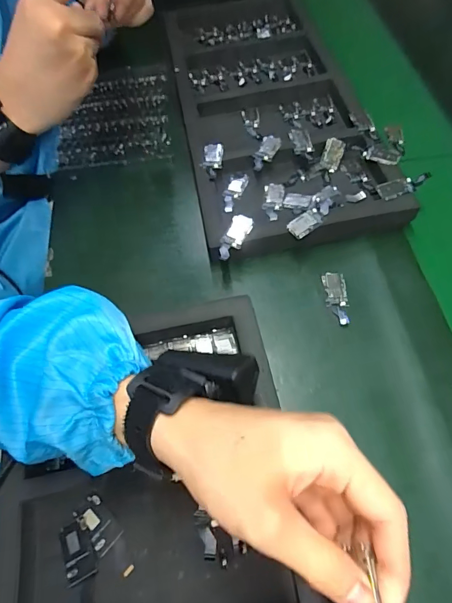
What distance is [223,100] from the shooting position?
0.542 metres

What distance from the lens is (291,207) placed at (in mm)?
454

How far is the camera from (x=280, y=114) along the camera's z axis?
21.33 inches

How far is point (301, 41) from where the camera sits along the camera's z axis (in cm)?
59.8

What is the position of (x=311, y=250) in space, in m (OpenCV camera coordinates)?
(0.090, -0.054, 0.424)

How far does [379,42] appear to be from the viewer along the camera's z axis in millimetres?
810

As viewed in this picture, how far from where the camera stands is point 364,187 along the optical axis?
46.3 centimetres

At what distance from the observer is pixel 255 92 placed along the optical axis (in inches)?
21.56

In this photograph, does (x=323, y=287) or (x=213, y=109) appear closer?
(x=323, y=287)

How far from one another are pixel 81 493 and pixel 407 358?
299 mm

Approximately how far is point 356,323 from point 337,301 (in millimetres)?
29

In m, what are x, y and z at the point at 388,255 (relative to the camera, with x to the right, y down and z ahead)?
(0.170, -0.049, 0.423)

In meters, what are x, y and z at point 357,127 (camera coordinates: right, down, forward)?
(0.155, -0.205, 0.477)

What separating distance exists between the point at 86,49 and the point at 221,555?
423 mm

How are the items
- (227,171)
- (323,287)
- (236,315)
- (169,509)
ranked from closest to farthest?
(169,509) < (236,315) < (323,287) < (227,171)

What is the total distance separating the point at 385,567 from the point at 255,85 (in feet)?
1.868

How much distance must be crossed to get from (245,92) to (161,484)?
0.495m

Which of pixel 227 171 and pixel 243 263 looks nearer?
pixel 243 263

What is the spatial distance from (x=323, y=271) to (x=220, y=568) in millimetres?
277

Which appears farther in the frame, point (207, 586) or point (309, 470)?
point (207, 586)

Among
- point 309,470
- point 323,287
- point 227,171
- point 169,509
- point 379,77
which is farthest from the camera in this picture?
point 379,77

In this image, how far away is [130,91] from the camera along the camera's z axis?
0.603 m

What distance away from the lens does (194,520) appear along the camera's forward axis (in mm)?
302
